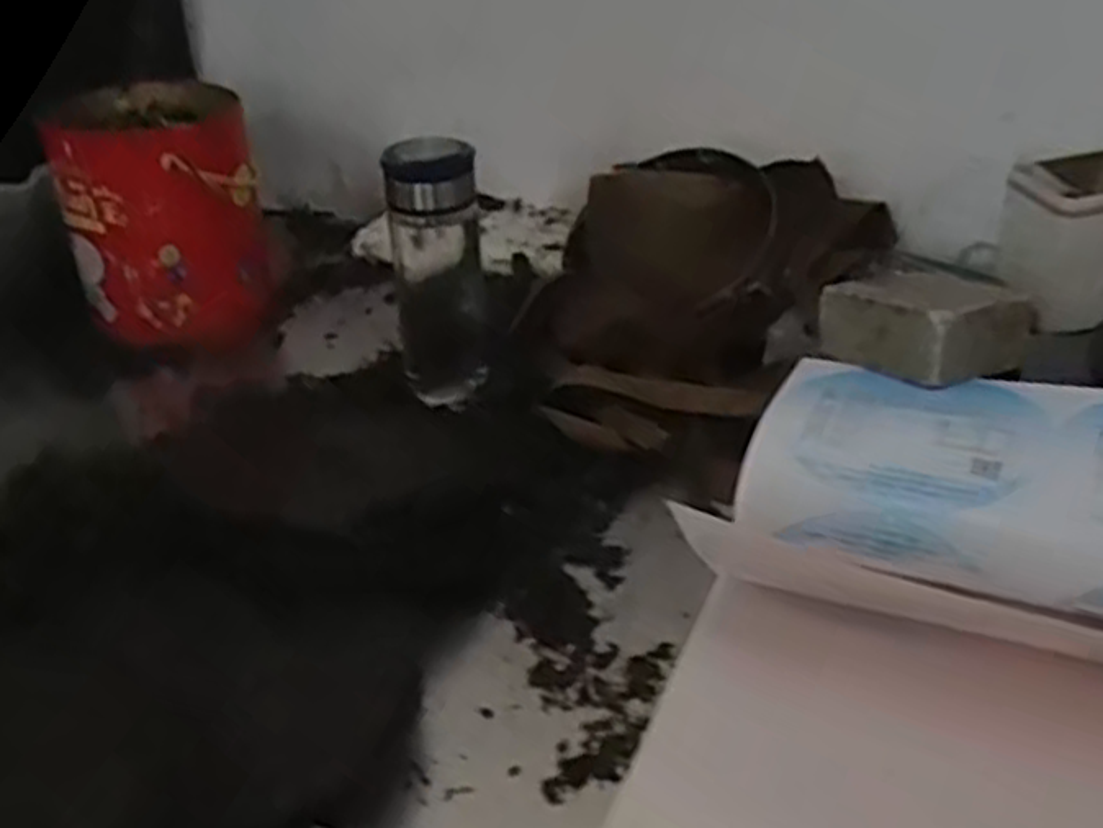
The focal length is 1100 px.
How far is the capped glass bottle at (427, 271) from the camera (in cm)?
78.8
